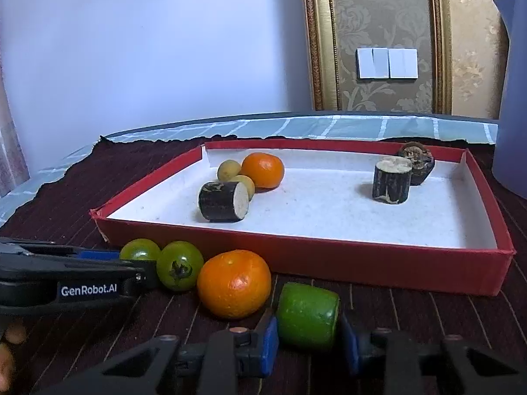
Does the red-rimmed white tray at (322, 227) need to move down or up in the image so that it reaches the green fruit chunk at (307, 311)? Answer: down
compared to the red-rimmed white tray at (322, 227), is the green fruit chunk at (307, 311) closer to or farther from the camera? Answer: closer
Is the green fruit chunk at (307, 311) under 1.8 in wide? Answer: Yes
